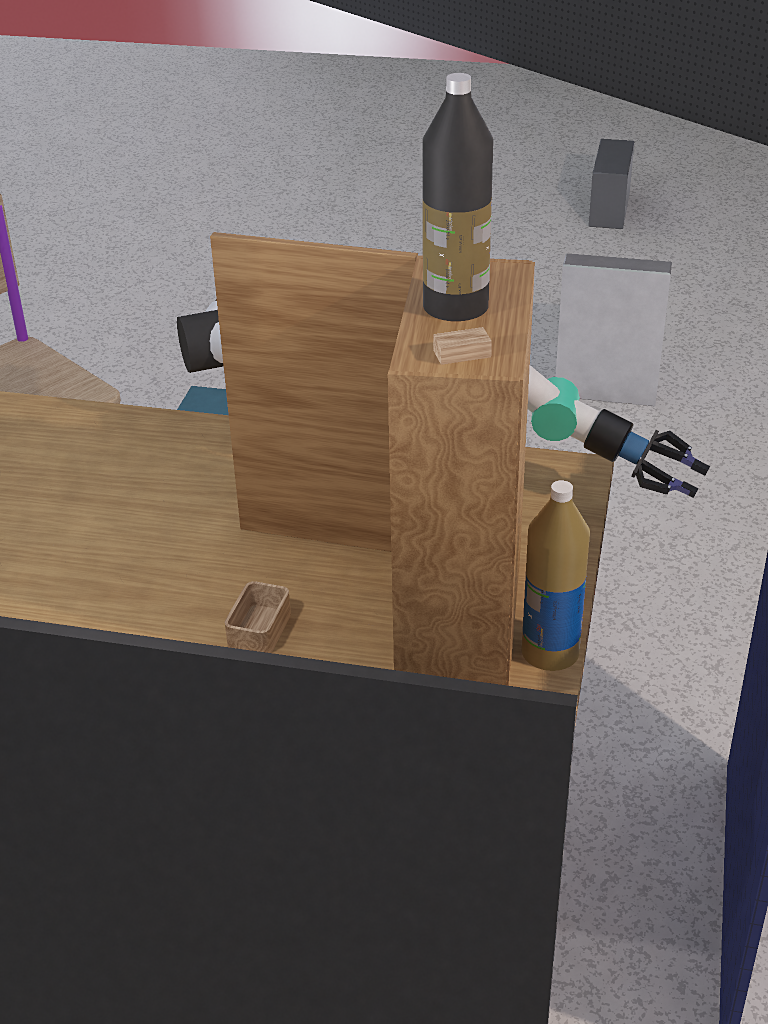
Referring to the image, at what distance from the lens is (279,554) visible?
2.341 m

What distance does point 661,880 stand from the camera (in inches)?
107.81

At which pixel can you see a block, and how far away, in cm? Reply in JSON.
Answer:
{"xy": [462, 345], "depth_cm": 175.1}

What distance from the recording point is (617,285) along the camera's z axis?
12.677ft

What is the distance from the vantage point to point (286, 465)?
7.490ft

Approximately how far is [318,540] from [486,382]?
0.705 metres

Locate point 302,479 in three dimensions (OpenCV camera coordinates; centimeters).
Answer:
(-13.3, -5.3, 229.2)

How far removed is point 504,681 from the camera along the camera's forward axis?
2.036 meters

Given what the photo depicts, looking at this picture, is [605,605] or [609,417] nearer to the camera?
[609,417]

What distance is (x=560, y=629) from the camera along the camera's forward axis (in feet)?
6.748

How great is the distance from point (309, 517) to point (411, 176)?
10.880ft

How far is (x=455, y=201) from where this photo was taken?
174.3 centimetres

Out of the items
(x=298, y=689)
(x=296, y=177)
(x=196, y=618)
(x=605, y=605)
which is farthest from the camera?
(x=296, y=177)

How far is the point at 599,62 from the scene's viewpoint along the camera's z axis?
595.9cm

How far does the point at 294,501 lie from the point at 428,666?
43.1 cm

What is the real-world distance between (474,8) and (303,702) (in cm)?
524.6

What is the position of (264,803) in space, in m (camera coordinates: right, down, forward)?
(-0.161, 0.393, 1.890)
